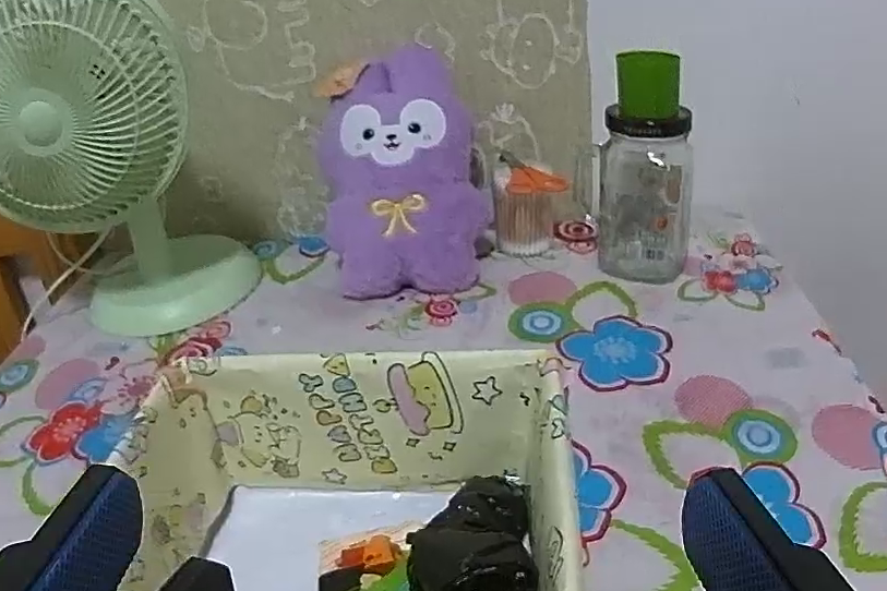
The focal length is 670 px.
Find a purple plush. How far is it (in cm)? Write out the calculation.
Position in the image: (406, 218)
Endpoints: (329, 180), (469, 164)
Span in the image = √((469 − 329)² + (180 − 164)²) = 141 px
Actual span ≈ 12.0 cm
Distance from the camera = focal length × actual span / span in the image = 670 × 12.0 / 141 = 57.0 cm
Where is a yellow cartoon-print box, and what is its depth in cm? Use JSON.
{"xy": [273, 420], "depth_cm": 33.9}
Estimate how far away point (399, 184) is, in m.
0.54
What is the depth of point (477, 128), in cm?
64.1
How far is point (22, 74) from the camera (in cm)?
40.5
